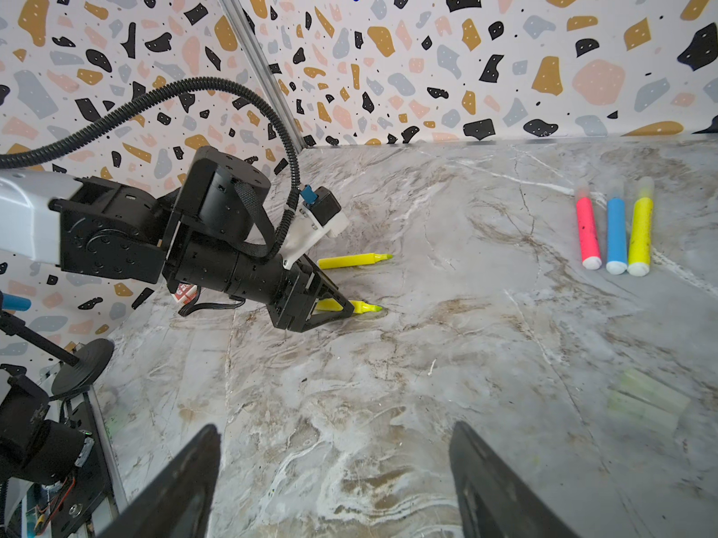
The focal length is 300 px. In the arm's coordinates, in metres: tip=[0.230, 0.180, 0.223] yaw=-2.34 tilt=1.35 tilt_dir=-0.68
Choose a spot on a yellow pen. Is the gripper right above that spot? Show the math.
Yellow pen: pixel (640, 232)
Spot straight below the gripper: below the picture
Error right in the picture ~ 0.259 m
Error up in the picture ~ 0.209 m
Picture right, in the arm's axes = (cos(yaw), sin(yaw)) = (cos(-2.34), sin(-2.34)) = (-0.696, -0.718)
Picture up, in the arm's axes = (-sin(yaw), cos(yaw)) = (0.718, -0.696)
Move = error right * picture right + error up * picture up = 0.259 * (-0.696, -0.718) + 0.209 * (0.718, -0.696) = (-0.030, -0.331) m
Goal = tip + move = (0.230, 0.180) + (-0.030, -0.331) = (0.200, -0.151) m
Distance to move = sqrt((-0.030)**2 + (-0.331)**2) = 0.332 m
Lined up (within 0.02 m)? 0.332 >= 0.02, so no
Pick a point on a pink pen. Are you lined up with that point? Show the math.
Pink pen: pixel (586, 230)
Spot straight below the gripper: below the picture
Error right in the picture ~ 0.224 m
Error up in the picture ~ 0.233 m
Picture right, in the arm's axes = (cos(yaw), sin(yaw)) = (cos(-2.34), sin(-2.34)) = (-0.696, -0.718)
Picture up, in the arm's axes = (-sin(yaw), cos(yaw)) = (0.718, -0.696)
Move = error right * picture right + error up * picture up = 0.224 * (-0.696, -0.718) + 0.233 * (0.718, -0.696) = (0.011, -0.323) m
Goal = tip + move = (0.230, 0.180) + (0.011, -0.323) = (0.241, -0.143) m
Distance to move = sqrt(0.011**2 + (-0.323)**2) = 0.323 m
Lined up (within 0.02 m)? 0.323 >= 0.02, so no
